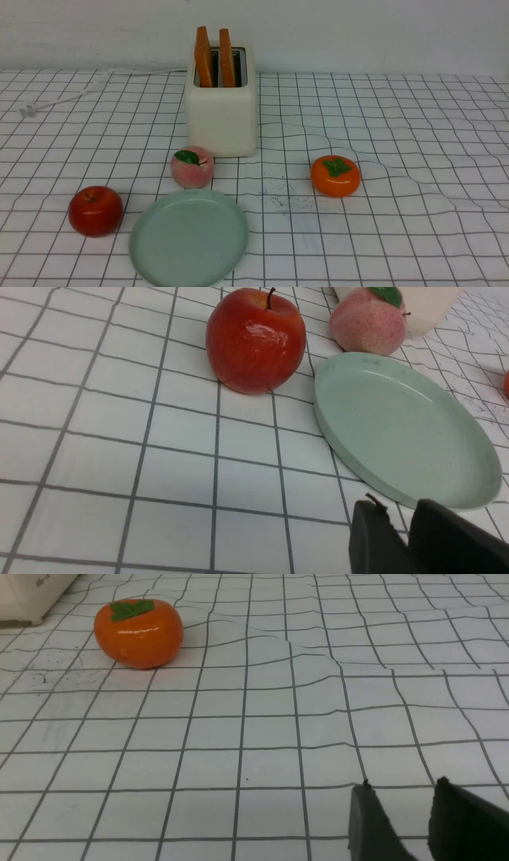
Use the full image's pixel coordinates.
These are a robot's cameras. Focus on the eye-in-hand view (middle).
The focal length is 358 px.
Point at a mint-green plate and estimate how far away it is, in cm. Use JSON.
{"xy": [397, 418], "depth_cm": 34.8}
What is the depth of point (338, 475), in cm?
27.3
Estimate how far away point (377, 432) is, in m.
0.321
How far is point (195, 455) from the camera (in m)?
0.239
